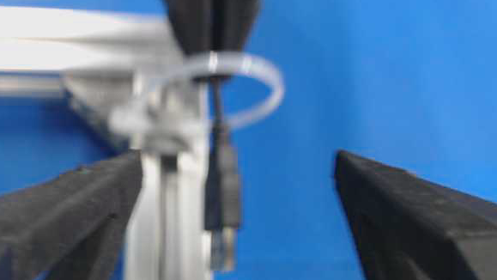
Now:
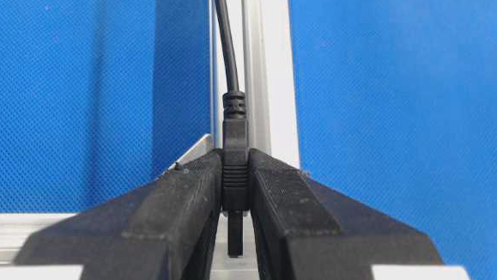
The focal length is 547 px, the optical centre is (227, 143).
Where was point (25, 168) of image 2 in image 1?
out of view
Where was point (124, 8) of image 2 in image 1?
out of view
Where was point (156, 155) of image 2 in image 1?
out of view
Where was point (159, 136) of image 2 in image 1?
out of view
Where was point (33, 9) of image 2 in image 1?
out of view
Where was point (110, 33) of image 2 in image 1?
out of view
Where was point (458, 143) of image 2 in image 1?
out of view
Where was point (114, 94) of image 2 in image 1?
out of view
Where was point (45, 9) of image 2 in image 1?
out of view
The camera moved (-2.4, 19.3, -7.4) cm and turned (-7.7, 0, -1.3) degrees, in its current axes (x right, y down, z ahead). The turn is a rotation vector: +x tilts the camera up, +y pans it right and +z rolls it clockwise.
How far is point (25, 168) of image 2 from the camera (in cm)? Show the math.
Same point in image 1: out of view, so can't triangulate
Depth by eye ≈ 20.5 cm
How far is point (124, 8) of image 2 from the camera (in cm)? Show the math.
Same point in image 1: out of view, so can't triangulate
Depth by eye ≈ 23.7 cm
